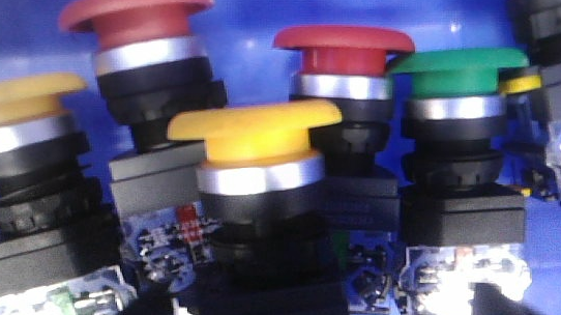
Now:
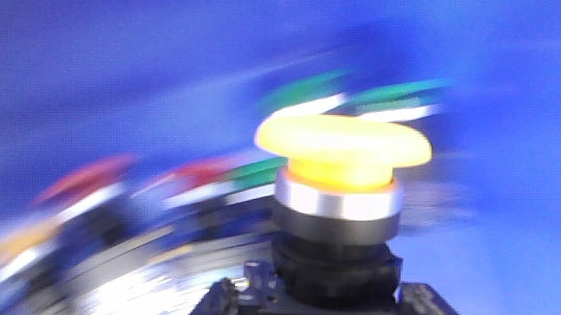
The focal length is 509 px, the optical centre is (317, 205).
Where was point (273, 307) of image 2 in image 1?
moved
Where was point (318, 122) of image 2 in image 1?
moved
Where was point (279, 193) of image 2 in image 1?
moved
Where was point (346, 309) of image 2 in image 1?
moved
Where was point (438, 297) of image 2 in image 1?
on the gripper
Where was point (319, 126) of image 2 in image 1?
moved
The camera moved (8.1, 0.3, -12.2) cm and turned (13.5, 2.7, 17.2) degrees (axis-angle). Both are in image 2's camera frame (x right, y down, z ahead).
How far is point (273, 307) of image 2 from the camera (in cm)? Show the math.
Same point in image 1: it moved, so can't triangulate
Estimated depth ≈ 10.9 cm
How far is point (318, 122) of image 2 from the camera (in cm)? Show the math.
Same point in image 1: it moved, so can't triangulate
Estimated depth ≈ 11.3 cm
